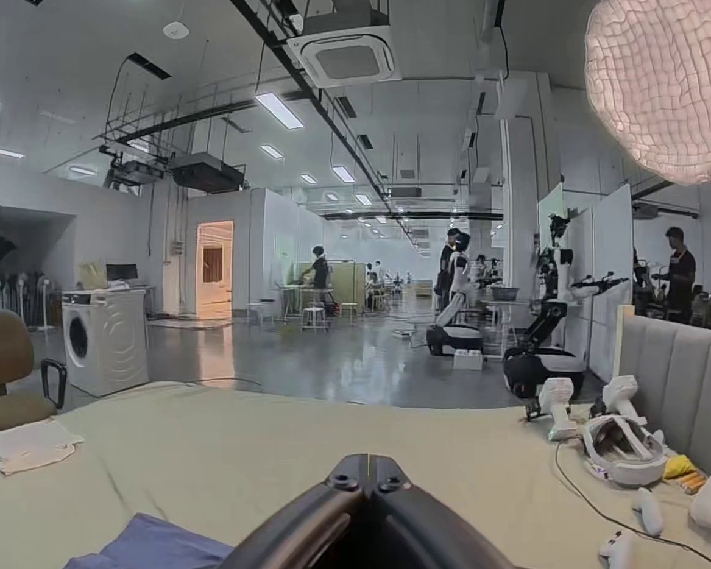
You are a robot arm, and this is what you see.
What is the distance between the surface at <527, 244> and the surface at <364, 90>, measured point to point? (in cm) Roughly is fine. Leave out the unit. 463
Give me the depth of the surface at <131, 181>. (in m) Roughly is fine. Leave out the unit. 6.57
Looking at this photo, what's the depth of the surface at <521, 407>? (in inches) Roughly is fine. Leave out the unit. 45
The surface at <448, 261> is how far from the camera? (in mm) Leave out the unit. 4492
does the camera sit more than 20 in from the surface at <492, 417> Yes.
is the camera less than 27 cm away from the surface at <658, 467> No.
